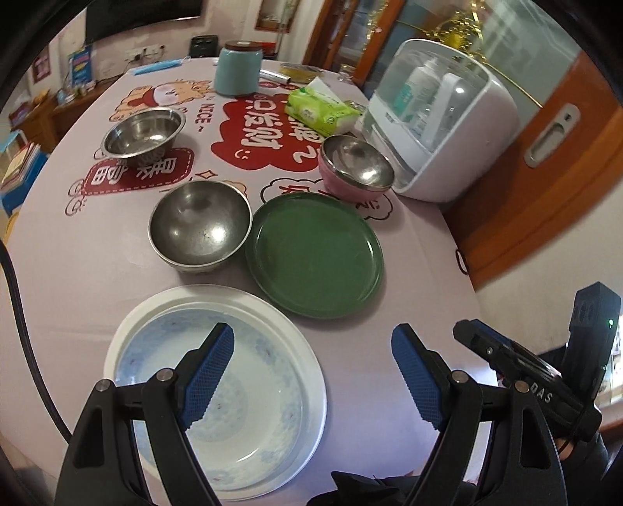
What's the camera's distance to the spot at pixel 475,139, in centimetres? 26.6 cm.
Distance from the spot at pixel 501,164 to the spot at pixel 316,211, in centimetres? 36.7 cm.
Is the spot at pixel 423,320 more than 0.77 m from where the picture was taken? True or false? False.
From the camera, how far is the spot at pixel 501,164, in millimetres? 311 mm.
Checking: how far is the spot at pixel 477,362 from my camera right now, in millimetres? 302 mm.
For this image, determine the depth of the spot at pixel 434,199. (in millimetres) 413 mm.
